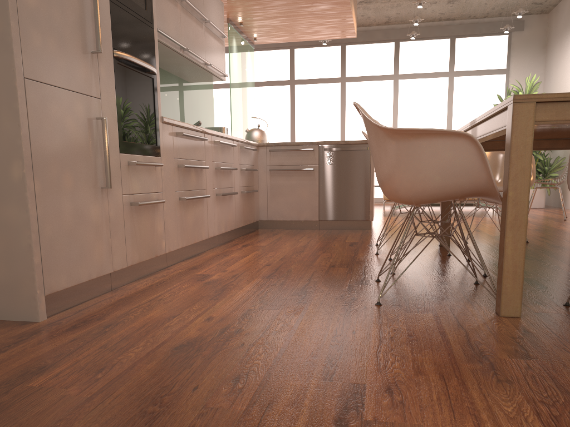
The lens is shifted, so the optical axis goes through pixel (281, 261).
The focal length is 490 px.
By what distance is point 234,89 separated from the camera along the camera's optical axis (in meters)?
6.77

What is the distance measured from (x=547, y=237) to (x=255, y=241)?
2.51 metres

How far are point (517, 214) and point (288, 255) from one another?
1.83 m

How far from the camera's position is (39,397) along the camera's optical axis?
1222 millimetres

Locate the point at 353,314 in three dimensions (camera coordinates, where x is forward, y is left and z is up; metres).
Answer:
(1.93, -0.28, -0.21)

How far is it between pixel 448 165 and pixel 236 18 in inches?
217

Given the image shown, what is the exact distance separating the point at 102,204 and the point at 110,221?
4.1 inches

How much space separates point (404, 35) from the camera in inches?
367

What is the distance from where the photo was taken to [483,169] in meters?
1.88

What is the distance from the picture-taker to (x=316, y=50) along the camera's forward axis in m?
9.71

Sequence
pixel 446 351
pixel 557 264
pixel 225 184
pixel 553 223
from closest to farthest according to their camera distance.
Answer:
pixel 446 351
pixel 557 264
pixel 225 184
pixel 553 223

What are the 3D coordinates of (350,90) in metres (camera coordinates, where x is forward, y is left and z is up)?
(9.71, -1.38, 3.38)

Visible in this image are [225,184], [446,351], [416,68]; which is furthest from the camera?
[416,68]

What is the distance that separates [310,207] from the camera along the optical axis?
5.11 meters

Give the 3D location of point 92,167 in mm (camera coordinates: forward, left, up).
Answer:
(2196, 843, 419)

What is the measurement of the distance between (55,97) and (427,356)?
5.54 feet

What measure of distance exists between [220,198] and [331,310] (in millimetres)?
2196

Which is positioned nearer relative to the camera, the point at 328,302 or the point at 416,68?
the point at 328,302

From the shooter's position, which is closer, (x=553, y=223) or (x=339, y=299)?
(x=339, y=299)

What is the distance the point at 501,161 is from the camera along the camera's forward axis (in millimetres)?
4265

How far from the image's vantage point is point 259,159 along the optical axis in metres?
5.14

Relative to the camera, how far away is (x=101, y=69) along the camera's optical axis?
88.5 inches

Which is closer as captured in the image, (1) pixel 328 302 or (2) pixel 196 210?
(1) pixel 328 302
